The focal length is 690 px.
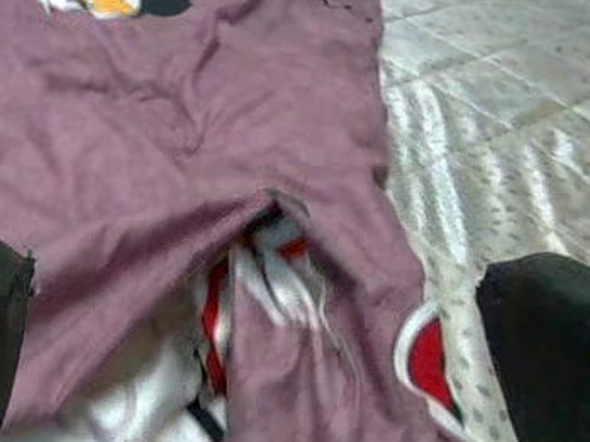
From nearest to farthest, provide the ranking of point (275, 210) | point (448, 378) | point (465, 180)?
1. point (275, 210)
2. point (448, 378)
3. point (465, 180)

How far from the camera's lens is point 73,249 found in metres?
0.246

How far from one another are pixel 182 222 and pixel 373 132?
25.1cm

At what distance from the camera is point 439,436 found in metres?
0.328

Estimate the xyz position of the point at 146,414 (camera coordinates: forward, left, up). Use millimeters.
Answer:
(251, 55, -72)

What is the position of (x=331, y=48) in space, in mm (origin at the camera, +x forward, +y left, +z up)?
(603, -29, 146)

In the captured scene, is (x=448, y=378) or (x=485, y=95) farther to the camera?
(x=485, y=95)

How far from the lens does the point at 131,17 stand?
0.578m

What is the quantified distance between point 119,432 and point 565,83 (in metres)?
0.606

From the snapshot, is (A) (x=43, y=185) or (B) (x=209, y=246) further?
(A) (x=43, y=185)

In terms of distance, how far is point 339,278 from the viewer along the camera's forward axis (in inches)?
10.09

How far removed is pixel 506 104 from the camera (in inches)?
25.54

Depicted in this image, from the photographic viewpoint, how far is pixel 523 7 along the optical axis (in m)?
0.856

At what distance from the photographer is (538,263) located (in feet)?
0.328

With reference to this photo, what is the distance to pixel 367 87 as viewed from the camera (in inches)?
22.62

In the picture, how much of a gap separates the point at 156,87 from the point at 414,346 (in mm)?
272

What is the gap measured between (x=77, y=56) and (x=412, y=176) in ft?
0.863

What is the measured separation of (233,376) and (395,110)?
0.393 metres

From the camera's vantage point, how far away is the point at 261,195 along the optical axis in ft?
0.842

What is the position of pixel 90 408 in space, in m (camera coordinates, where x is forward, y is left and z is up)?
(0.241, 0.073, -0.068)

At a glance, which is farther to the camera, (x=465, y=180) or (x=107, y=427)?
(x=465, y=180)

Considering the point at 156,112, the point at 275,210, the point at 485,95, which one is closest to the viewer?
the point at 275,210

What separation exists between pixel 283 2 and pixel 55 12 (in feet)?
0.705
